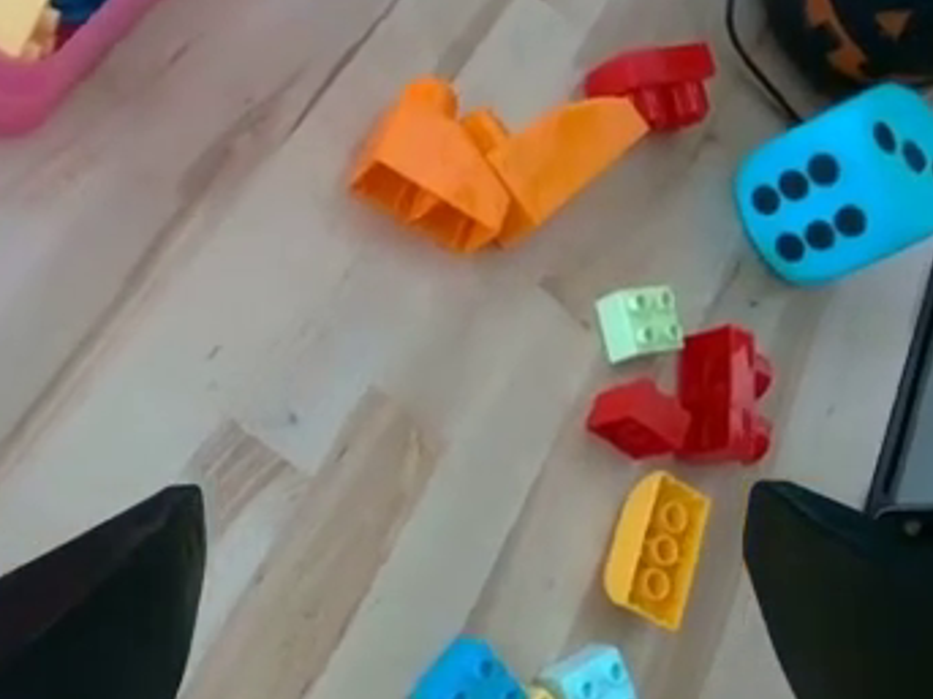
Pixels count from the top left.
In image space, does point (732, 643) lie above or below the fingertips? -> Below.
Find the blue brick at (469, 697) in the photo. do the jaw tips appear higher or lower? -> Higher.
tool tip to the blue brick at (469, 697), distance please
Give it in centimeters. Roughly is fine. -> Around 25 cm.
